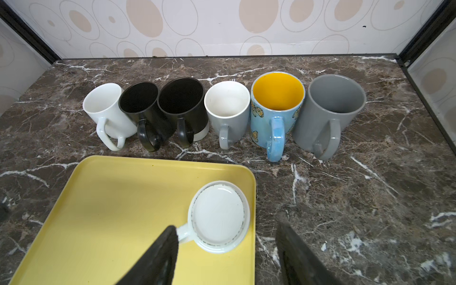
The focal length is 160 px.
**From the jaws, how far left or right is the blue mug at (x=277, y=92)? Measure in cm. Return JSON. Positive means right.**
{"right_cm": 10}

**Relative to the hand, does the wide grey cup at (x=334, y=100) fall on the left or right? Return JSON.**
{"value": "right"}

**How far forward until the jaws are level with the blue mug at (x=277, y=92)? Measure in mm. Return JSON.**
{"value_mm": 242}

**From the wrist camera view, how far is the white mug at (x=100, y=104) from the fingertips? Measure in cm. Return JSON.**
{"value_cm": 40}

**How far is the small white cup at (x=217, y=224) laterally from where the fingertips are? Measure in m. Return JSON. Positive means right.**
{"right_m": -0.01}

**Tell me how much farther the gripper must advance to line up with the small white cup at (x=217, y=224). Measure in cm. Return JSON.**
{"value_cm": 7}

